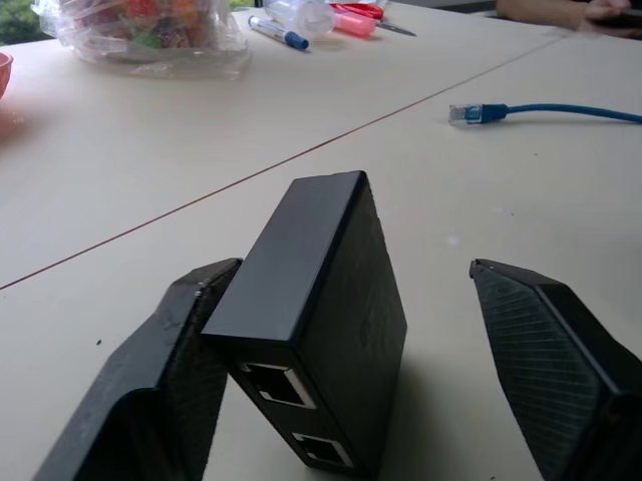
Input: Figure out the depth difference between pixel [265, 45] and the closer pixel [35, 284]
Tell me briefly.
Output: 29.5 cm farther.
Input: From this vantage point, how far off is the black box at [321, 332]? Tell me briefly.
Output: Somewhere near 7.4 cm.
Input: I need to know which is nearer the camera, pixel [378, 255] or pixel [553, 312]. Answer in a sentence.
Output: Pixel [553, 312] sits closer.
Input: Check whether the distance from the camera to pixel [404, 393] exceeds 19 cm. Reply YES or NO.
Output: NO.
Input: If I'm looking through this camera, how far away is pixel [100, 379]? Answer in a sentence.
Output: Its depth is about 6.1 cm.
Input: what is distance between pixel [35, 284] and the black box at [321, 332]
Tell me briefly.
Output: Around 15.5 cm.
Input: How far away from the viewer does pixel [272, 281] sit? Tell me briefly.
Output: Depth: 7.7 cm.
